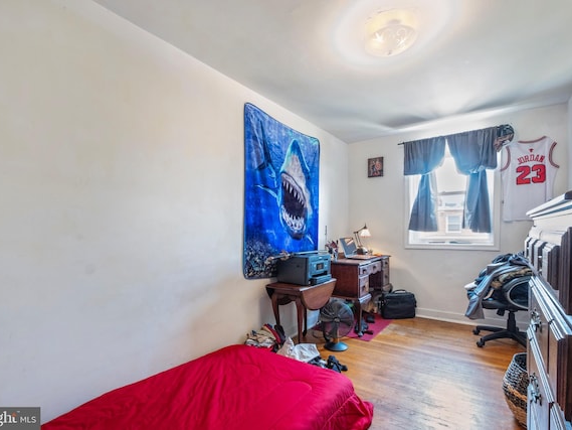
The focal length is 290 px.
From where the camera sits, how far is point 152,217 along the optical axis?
1906 millimetres

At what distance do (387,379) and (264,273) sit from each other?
1341 millimetres

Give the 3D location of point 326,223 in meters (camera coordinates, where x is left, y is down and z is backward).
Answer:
(-0.54, 0.11, -3.80)

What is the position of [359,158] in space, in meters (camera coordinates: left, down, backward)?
(-1.11, -0.85, -4.33)

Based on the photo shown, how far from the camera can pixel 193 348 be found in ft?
6.97

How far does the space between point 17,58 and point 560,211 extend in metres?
2.30

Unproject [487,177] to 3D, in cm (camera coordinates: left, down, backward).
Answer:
(-240, -44, -338)

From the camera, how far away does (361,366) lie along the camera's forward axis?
2458 mm

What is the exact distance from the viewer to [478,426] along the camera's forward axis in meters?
1.71

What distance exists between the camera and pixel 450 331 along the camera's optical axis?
10.6 ft

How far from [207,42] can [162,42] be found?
0.30 m

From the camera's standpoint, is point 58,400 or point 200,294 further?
point 200,294

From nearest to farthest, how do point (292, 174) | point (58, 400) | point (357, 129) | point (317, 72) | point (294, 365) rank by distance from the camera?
point (58, 400)
point (294, 365)
point (317, 72)
point (292, 174)
point (357, 129)

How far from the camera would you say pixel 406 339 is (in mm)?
3000

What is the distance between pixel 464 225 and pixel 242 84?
305 cm

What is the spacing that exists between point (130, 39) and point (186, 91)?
0.44 m

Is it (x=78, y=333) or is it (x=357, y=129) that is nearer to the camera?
(x=78, y=333)

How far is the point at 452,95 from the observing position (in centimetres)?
274

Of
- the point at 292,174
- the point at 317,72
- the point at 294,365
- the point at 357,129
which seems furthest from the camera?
the point at 357,129

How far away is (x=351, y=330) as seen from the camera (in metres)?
2.92

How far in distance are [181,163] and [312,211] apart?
68.9 inches

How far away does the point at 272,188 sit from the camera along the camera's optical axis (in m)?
2.86

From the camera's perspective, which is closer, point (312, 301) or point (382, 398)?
point (382, 398)
